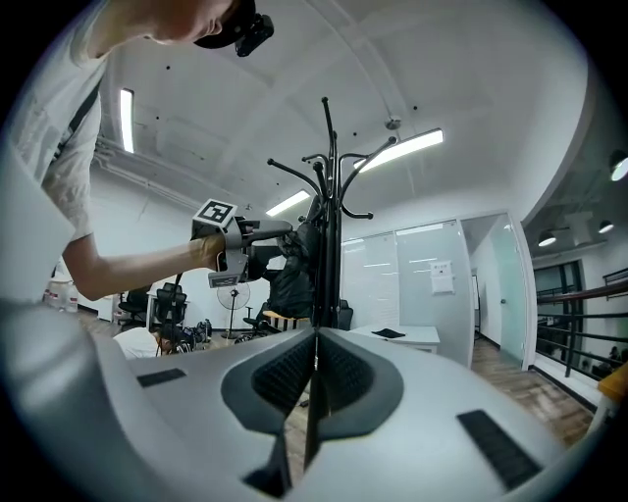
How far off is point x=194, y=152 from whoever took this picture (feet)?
8.3
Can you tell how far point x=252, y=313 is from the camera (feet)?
12.3
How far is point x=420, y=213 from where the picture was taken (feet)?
7.9
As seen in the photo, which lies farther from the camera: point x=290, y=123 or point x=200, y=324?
point x=200, y=324
